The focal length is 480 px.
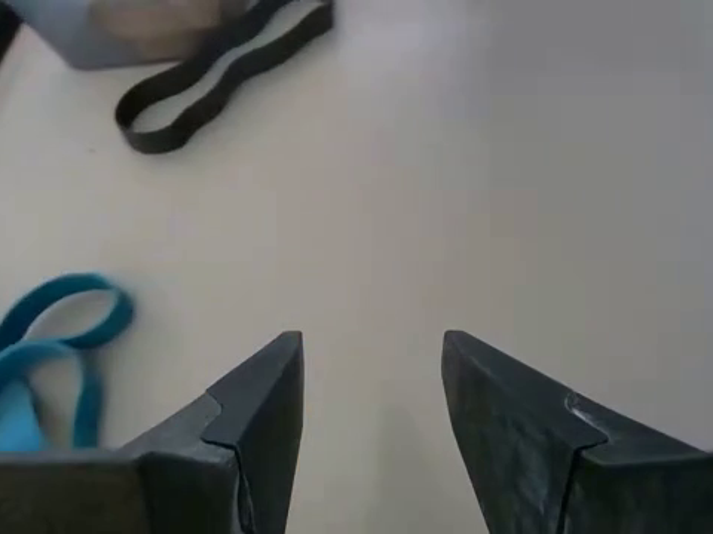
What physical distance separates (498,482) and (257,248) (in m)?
0.159

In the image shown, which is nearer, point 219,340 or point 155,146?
point 219,340

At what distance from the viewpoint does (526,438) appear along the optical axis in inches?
2.77

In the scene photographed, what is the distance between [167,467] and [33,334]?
21.8cm

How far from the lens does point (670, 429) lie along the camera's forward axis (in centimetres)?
15.9

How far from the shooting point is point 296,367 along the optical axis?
91 mm

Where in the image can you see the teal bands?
(25,356)

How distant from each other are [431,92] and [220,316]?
0.154 meters

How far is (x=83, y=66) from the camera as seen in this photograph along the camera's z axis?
11.85 inches

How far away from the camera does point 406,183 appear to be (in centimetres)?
22.3

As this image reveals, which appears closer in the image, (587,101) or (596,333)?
(596,333)

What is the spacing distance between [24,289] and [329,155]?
16.3 cm

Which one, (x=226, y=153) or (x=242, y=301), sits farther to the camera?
(x=226, y=153)

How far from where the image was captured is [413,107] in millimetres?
246

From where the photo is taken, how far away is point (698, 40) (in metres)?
0.239

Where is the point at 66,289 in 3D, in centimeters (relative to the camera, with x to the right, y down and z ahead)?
(-13.3, 1.0, 21.1)

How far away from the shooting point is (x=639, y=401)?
0.541 feet

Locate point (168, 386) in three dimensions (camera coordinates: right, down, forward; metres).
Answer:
(-0.076, 0.048, 0.189)
